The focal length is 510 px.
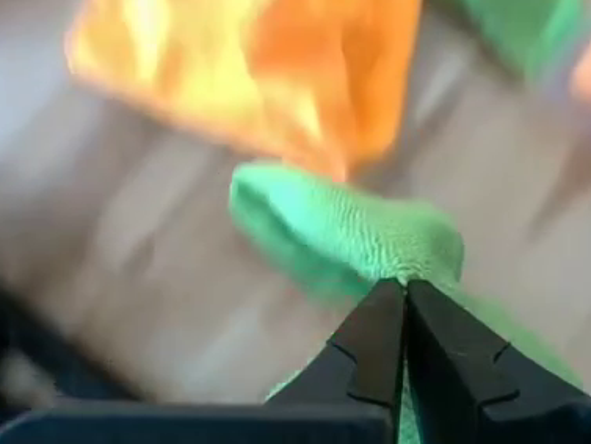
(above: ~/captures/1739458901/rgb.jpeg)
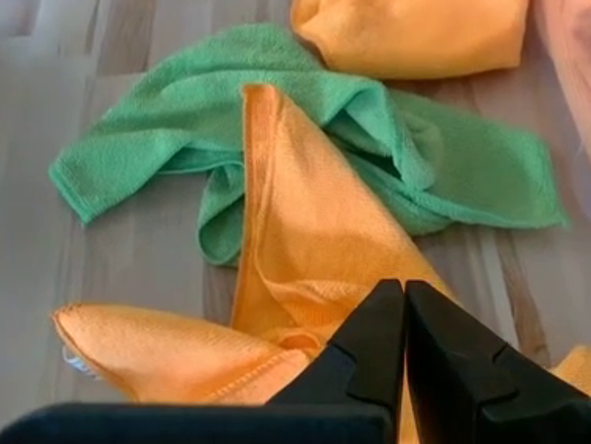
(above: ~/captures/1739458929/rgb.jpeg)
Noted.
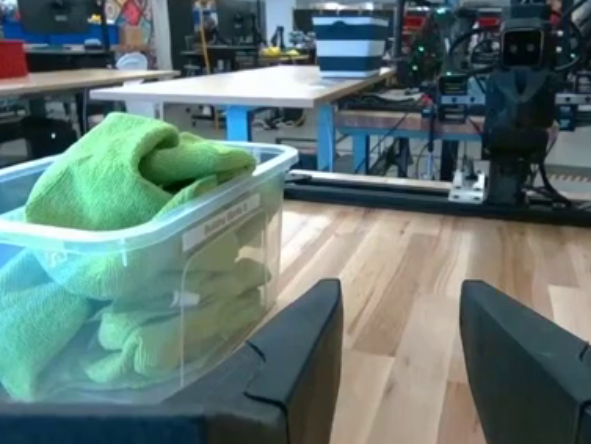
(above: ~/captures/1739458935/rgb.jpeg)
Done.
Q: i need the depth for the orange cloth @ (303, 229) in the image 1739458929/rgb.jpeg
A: 28.9 cm
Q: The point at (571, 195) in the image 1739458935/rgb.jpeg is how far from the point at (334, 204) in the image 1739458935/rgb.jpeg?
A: 36.4 cm
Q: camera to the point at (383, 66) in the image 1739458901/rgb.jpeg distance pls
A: 32.2 cm
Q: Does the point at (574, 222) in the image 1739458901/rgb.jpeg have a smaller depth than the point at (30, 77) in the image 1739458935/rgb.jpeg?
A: Yep
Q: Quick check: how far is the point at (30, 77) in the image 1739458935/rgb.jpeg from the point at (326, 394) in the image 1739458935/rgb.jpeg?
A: 358.0 cm
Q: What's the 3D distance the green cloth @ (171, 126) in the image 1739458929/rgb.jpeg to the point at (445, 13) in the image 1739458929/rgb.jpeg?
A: 19.1 cm
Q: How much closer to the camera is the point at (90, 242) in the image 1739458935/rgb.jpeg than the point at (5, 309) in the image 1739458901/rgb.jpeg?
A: 6.9 cm
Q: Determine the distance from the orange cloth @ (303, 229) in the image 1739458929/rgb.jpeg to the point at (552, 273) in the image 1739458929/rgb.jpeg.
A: 14.8 cm
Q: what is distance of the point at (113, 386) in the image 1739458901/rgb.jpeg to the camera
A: 33.4 cm
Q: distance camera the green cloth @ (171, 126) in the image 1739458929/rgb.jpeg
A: 32.7 cm
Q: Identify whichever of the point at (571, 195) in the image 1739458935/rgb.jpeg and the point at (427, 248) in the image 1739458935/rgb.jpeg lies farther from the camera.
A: The point at (571, 195) in the image 1739458935/rgb.jpeg
